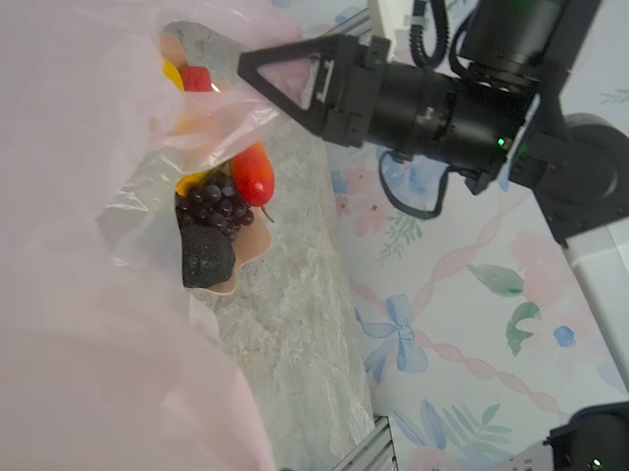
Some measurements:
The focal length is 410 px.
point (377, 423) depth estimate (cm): 81.6
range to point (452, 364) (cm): 78.6
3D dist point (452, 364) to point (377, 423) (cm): 18.4
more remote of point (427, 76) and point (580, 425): point (580, 425)
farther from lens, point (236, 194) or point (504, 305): point (504, 305)
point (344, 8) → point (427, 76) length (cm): 60.4
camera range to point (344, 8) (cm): 82.2
